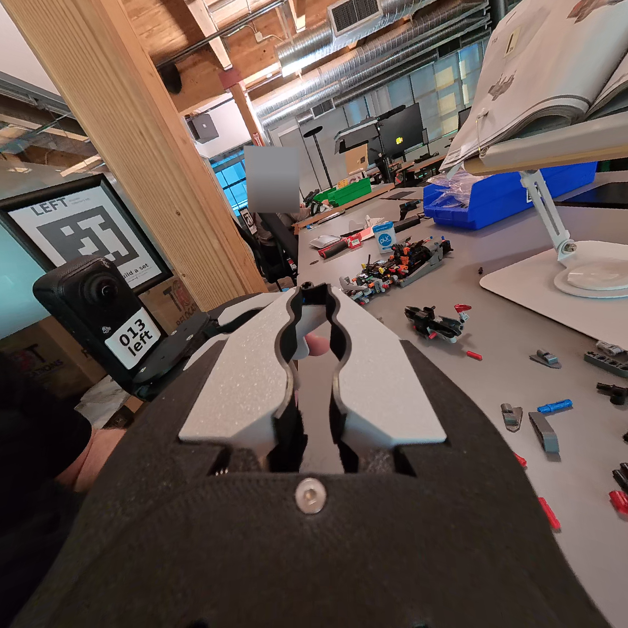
- From the camera, how far is the spot at pixel (560,380)? [metres]
- Approximately 0.23 m.
- How much farther than the spot at pixel (595,427) is the grey worktable near (442,299) from the camera? [metres]
- Approximately 0.22 m.
- How far into the scene is the thick wooden post near (136,153), counting from the camera? [metres]
- Approximately 0.62 m.
- Estimate the real-world distance between the grey worktable near (442,299) and the thick wooden post near (136,153). [metres]
- Approximately 0.74 m.
- the depth at the spot at pixel (2,237)? [metres]
- Approximately 2.32 m.
- How far does the camera sit from the spot at pixel (43,126)? [metres]
- Approximately 2.90 m.
